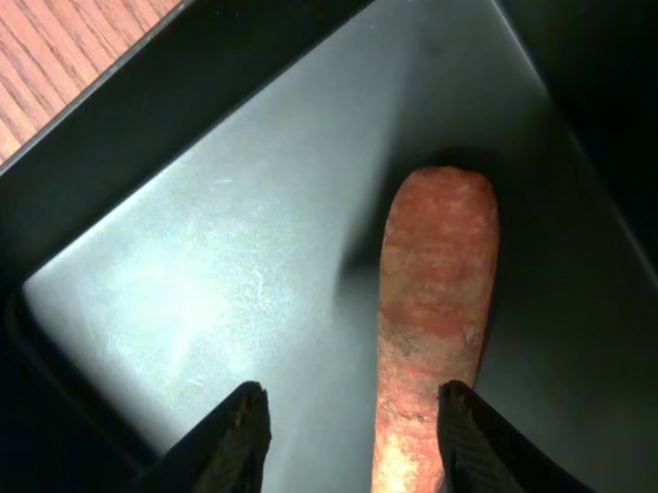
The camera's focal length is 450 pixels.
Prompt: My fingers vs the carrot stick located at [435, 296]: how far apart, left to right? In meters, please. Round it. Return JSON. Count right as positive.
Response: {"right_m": 0.02}

